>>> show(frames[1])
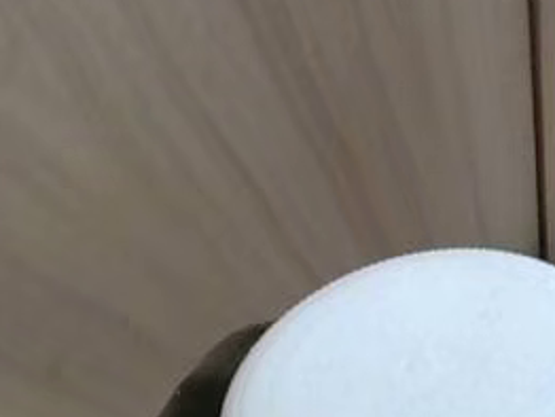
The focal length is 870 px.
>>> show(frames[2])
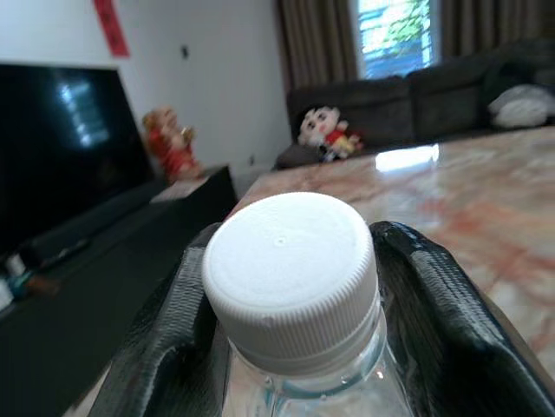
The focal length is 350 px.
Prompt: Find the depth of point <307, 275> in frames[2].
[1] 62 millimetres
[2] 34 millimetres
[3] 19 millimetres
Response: 1

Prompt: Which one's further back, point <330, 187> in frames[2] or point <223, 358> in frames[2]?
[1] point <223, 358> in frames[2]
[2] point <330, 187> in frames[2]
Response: 2

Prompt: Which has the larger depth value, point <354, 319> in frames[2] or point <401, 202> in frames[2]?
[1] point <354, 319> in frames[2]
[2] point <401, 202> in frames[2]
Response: 2

